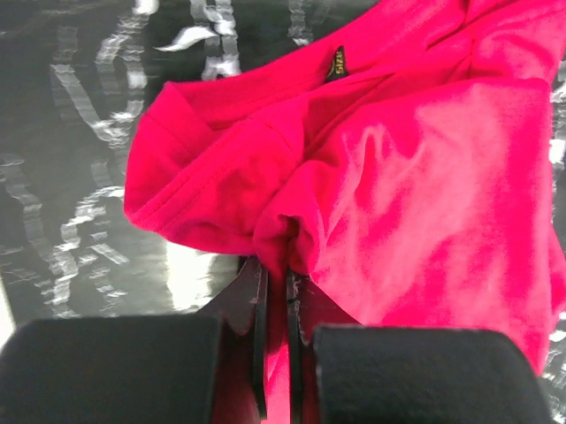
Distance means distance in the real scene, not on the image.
(1) what is distance between the spot at <363, 302> and the spot at <439, 76>
No need to be exact.
Solution: about 12 centimeters
(2) What's the depth to the spot at <52, 143>? No need to be exact.
Solution: about 17 centimeters
(3) Compute the norm of the vector from the spot at <52, 143> to the spot at <332, 200>. No need to be exact.
Solution: about 14 centimeters
(4) Quick one: depth of the spot at <526, 155>? No need to be exact.
Solution: about 19 centimeters
(5) Please report the distance between the lens and the spot at <378, 26>. No need to be exact.
Solution: about 17 centimeters
(6) How long would a straight line from the spot at <395, 317> to the spot at <378, 26> be? No need to be exact.
Solution: about 15 centimeters
(7) Is the spot at <332, 200> farther from the camera than the spot at <439, 76>?
Solution: no
(8) the depth at the spot at <395, 317>? No need to be exact.
Solution: about 19 centimeters
